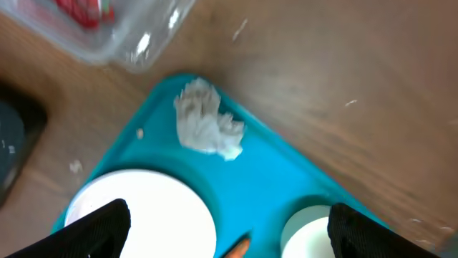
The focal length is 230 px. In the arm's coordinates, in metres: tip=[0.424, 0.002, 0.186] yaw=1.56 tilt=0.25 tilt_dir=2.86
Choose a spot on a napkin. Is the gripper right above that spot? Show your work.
Napkin: at (207, 125)
Where the gripper would land: (219, 129)
Gap right in the image ≈ -0.012 m
Gap up in the image ≈ 0.005 m
Image right, in the arm's axes = (cos(yaw), sin(yaw)) = (cos(1.56), sin(1.56)) = (0.011, 1.000)
Image up, in the arm's axes = (-sin(yaw), cos(yaw)) = (-1.000, 0.011)
Move = gap right · image right + gap up · image up = -0.012 · (0.011, 1.000) + 0.005 · (-1.000, 0.011) = (-0.005, -0.012) m
New position = tip + move = (0.424, 0.002) + (-0.005, -0.012) = (0.419, -0.010) m
Distance to move = √((-0.005)² + (-0.012)²) = 0.013 m
Lined up (within 0.02 m)? 0.013 < 0.02, so yes
